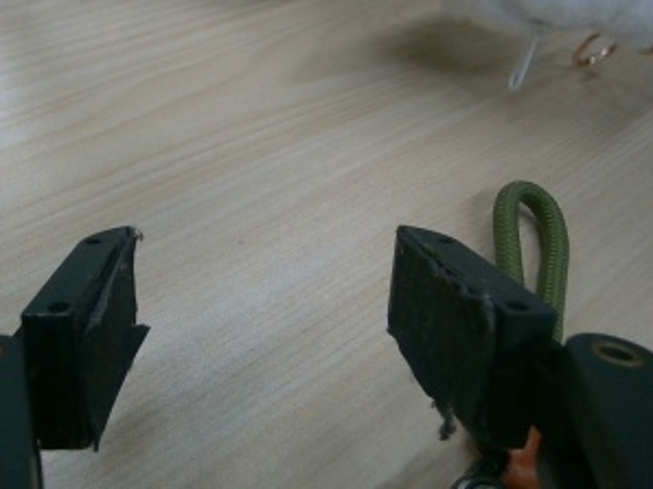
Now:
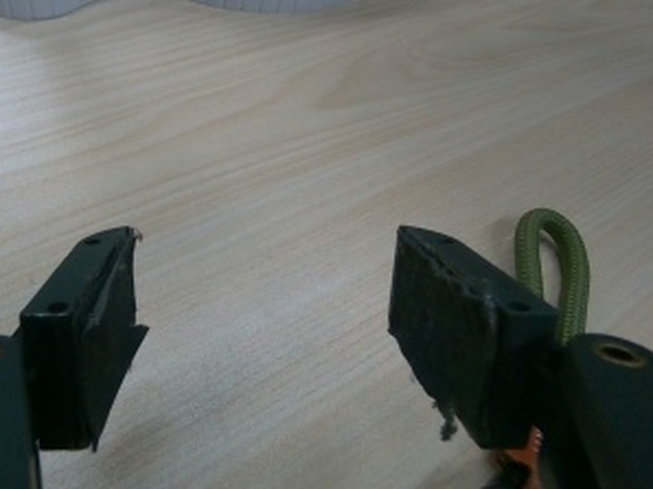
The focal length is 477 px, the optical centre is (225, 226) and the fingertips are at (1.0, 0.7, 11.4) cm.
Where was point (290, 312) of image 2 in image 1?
[262, 300]
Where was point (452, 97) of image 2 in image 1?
[429, 66]
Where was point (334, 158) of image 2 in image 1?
[306, 135]
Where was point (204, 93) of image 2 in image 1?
[170, 69]
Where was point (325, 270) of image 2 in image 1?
[298, 254]
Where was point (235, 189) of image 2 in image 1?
[203, 172]
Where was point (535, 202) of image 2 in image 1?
[514, 174]
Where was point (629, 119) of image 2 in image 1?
[610, 83]
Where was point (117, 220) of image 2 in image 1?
[77, 209]
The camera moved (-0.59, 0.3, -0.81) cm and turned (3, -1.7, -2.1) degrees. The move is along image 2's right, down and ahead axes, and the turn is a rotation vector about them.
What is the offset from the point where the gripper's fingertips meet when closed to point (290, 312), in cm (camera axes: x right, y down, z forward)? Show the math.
Match in image 1: (262, 300)
Lens distortion: small
Corrected for the turn = (262, 300) rotated by (-3, 1.7, 2.1) degrees = (273, 328)
Disparity in x = 273 - 290 = -17 px
Pixels from centre = 273 - 225 = 48 px
Depth = (focal length * move right - pixels from centre * move ahead) / disparity = (477 * (-0.59) - 48 * (-0.81)) / (-17) = (-281.43 - (-38.88)) / (-17) = -242.55 / (-17) = 14.3 cm
Right of the camera = (x - centre x) * depth / focal length = (290 - 225) * 14.3 / 477 = 1.9 cm
Down from the camera = (y - centre y) * depth / focal length = (312 - 226) * 14.3 / 477 = 2.6 cm
Offset = (right, down, depth) - fingertips = (1.9, 2.6, 14.3) - (1.0, 0.7, 11.4) = (0.9, 1.9, 2.9) cm
Would closing now pinch that exact spot? no
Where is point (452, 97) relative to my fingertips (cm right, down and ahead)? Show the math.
Match in image 1: (429, 66)
Lens distortion: small
Corrected for the turn = (429, 66) rotated by (-3, 1.7, 2.1) degrees = (448, 99)
Disparity in x = 448 - 452 = -4 px, too small to triangulate
Depth by eye ≈ 23.3 cm
Right of the camera = (x - centre x) * depth / focal length = (452 - 225) * 23.3 / 477 = 11.1 cm
Down from the camera = (y - centre y) * depth / focal length = (97 - 226) * 23.3 / 477 = -6.3 cm
Offset = (right, down, depth) - fingertips = (11.1, -6.3, 23.3) - (1.0, 0.7, 11.4) = (10.1, -7.0, 11.9) cm
Would closing now pinch that exact spot? no
